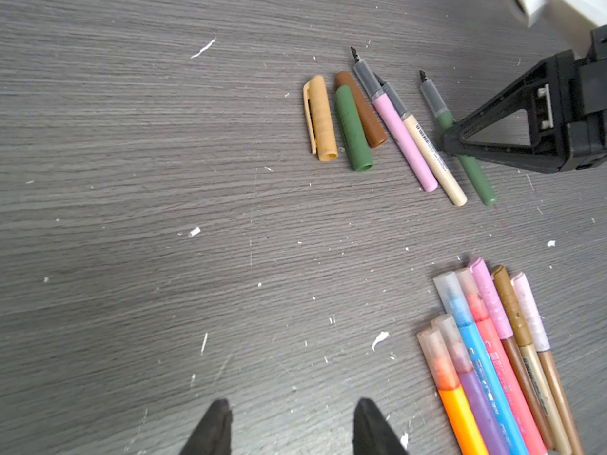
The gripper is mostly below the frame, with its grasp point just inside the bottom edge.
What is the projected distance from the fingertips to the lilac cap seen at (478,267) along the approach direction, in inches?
5.9
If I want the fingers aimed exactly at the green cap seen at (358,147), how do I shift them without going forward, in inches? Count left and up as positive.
(-2.0, 1.4)
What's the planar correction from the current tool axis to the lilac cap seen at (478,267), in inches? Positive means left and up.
(-5.7, -1.8)
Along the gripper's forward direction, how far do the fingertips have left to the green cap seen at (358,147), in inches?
6.7
